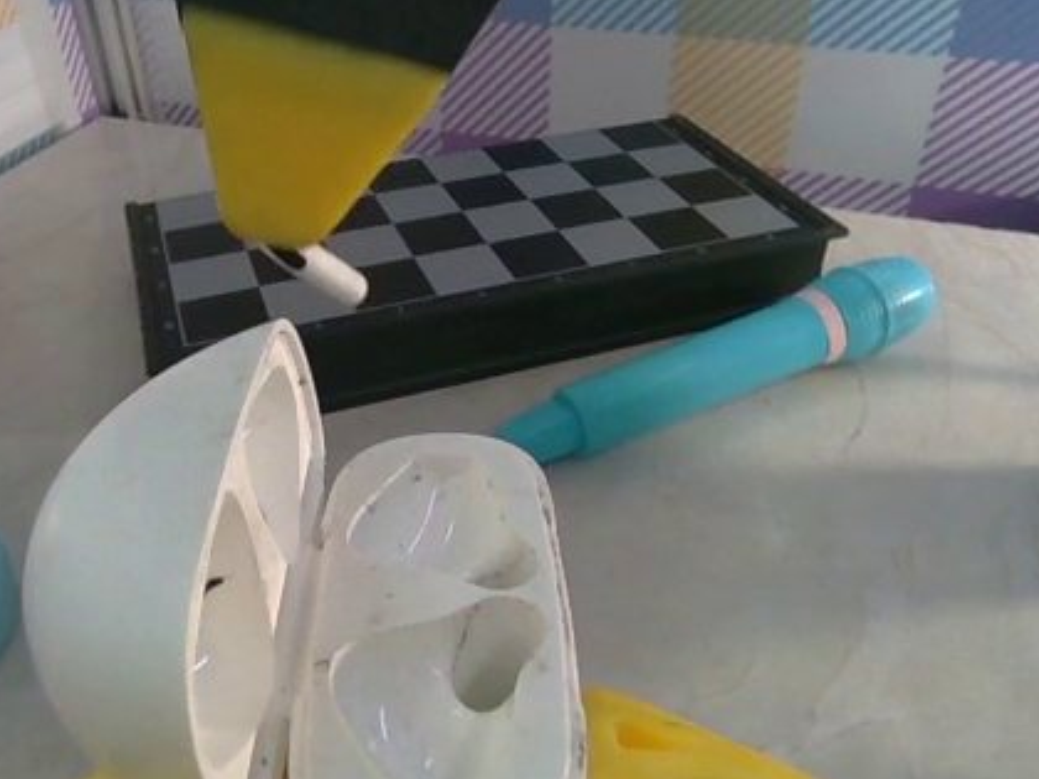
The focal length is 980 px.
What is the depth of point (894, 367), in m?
0.47
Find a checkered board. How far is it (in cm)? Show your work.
Location: (580, 243)
Opposite edges: (143, 321), (812, 208)
Span in pixels = sqrt((812 - 143)**2 + (321 - 208)**2) = 678 px
Actual span ~ 35.1 cm
Depth = focal length * actual span / span in pixels = 980 * 35.1 / 678 = 50.7 cm
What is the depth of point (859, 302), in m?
0.45
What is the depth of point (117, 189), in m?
0.68
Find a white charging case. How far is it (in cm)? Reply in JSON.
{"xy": [233, 626], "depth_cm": 7.0}
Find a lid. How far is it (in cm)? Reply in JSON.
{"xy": [184, 508], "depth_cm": 6.3}
